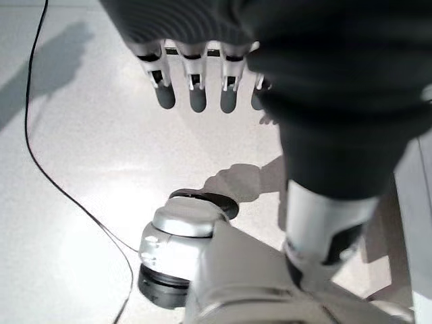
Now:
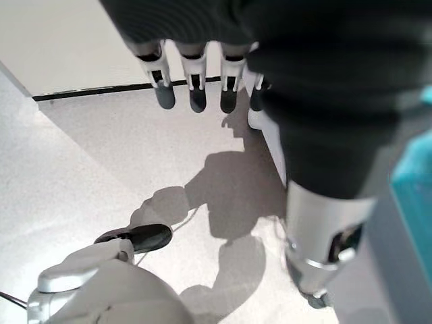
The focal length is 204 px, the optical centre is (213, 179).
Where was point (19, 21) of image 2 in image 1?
out of view
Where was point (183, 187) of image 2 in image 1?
[259, 168]
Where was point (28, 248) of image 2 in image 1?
[117, 183]
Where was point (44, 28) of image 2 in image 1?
out of view
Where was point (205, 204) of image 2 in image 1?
[277, 193]
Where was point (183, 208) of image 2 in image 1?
[253, 188]
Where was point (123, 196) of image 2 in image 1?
[201, 161]
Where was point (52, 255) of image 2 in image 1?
[134, 195]
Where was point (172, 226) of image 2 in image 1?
[240, 203]
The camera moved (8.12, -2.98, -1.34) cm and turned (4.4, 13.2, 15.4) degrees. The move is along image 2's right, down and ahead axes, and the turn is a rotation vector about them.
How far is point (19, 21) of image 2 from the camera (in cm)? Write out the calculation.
In image 1: out of view, so can't triangulate
Depth by eye ≈ 40.5 cm
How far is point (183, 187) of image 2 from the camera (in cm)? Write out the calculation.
In image 1: (259, 168)
Lens distortion: small
Without the rotation = (259, 168) rotated by (-4.4, -13.2, -15.4) degrees = (209, 178)
Shift in x = 209 - 183 = 26 px
Pixels from centre = 209 - 213 = -4 px
Depth = (focal length * move right - pixels from centre * move ahead) / shift = (204 * 8.12 - (-4) * (-1.34)) / 26 = (1656.48 - 5.36) / 26 = 1651.12 / 26 = 63.5 cm
